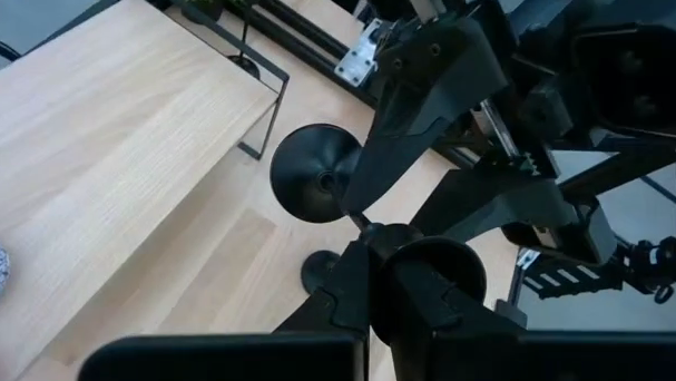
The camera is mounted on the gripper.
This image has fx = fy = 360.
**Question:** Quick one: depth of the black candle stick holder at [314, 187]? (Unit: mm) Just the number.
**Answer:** 160

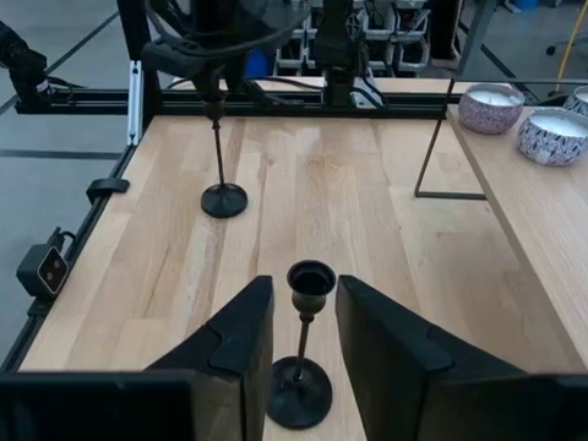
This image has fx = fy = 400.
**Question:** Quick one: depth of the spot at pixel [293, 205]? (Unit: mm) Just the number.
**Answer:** 584

